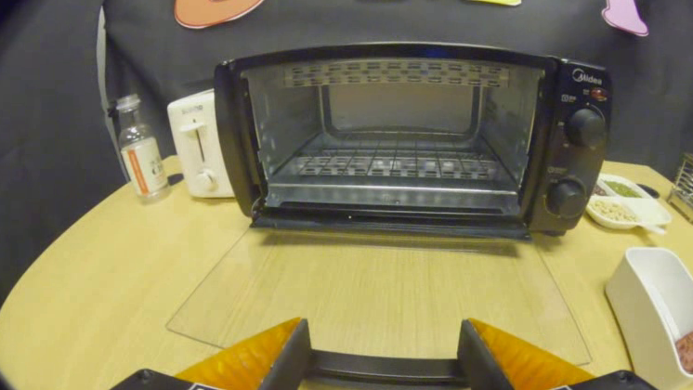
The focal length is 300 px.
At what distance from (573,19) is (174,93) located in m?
0.955

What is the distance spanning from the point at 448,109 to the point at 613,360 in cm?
42.8

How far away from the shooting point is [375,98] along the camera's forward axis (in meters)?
0.444

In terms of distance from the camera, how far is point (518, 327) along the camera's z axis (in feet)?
0.543

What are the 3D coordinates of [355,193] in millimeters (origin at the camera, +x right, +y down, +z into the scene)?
(9, -2, 296)

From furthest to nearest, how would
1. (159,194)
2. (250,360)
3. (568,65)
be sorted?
(159,194), (568,65), (250,360)

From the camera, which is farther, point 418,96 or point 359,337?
point 418,96

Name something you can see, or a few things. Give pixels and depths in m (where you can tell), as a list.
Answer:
- clear glass door (383,294)
- black toaster oven (410,136): 0.450 m
- pale wooden table (94,290)
- white rectangular dish (647,305)

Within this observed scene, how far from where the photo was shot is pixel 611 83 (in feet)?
0.503

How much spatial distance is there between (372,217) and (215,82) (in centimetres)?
20.9

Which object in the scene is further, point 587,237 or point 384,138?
point 384,138

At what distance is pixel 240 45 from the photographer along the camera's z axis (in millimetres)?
557

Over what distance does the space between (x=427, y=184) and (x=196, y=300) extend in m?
0.257

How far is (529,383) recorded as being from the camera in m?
0.067

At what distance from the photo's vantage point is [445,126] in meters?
0.439

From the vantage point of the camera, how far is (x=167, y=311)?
0.665 feet

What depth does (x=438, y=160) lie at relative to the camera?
1.169ft

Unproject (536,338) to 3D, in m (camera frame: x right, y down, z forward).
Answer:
(0.127, 0.114, 0.152)
